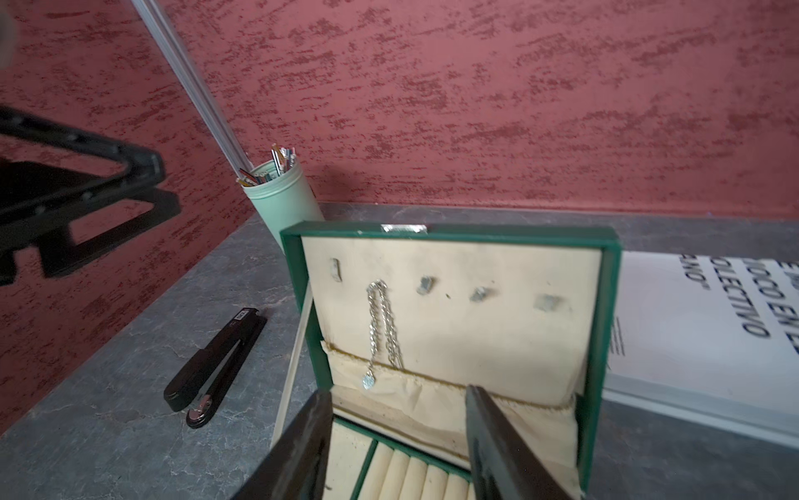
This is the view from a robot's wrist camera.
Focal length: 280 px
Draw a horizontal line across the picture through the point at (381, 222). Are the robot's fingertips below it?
Yes.
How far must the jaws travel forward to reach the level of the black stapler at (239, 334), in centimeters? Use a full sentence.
The approach-axis offset between the TCP and the black stapler at (239, 334) is 24.9 centimeters.
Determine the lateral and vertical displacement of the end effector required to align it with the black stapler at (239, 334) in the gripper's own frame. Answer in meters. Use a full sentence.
The alignment correction needed for the black stapler at (239, 334) in the gripper's frame is 0.230 meters left and 0.207 meters down.
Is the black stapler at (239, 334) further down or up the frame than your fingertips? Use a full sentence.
The black stapler at (239, 334) is further up in the frame.
